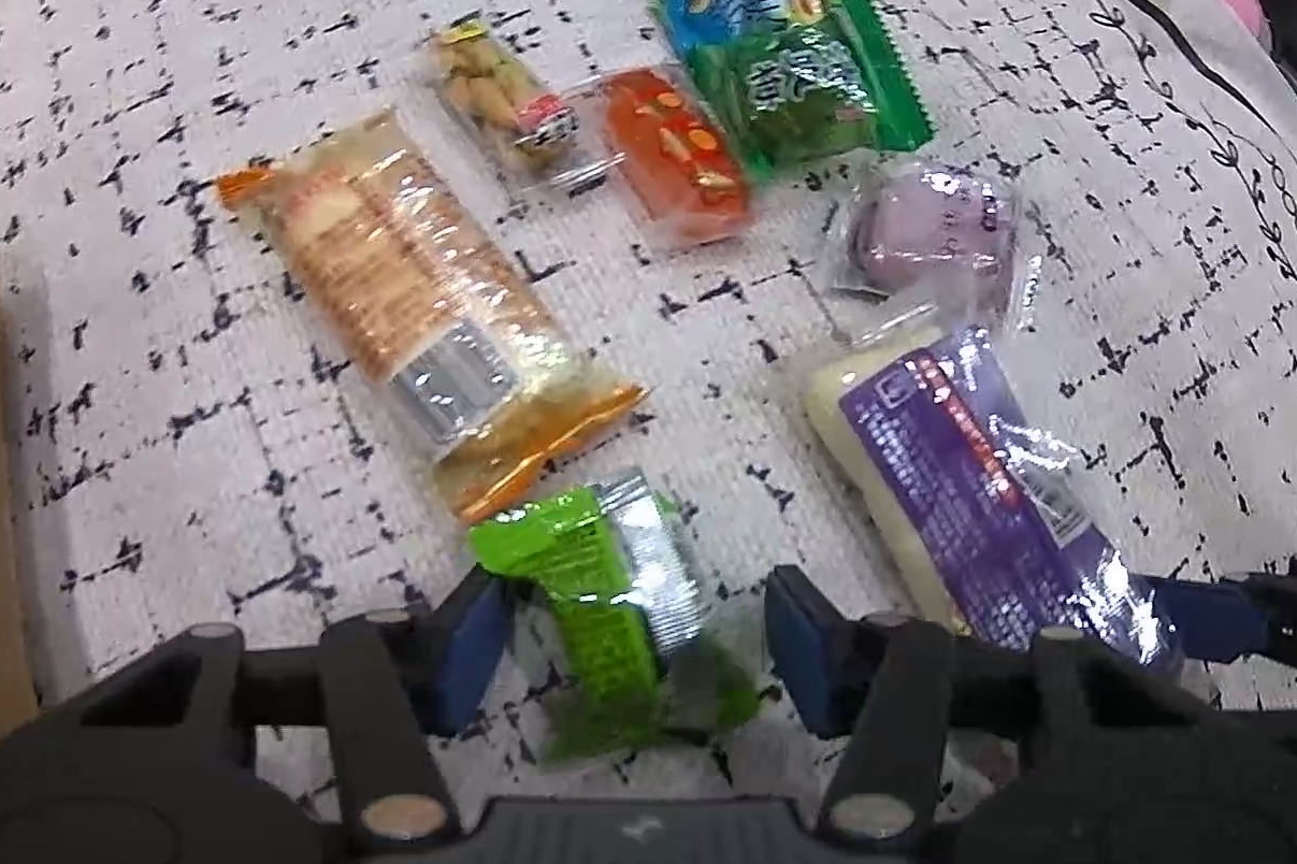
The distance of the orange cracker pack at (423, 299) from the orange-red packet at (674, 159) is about 6.9 centimeters.
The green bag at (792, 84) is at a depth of 19.1 centimeters.
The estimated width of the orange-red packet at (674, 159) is 2.6 centimeters.
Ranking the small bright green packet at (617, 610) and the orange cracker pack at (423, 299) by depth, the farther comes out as the orange cracker pack.
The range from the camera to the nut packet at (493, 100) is 19.3 centimeters.
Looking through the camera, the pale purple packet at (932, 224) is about 19.7 centimeters away.
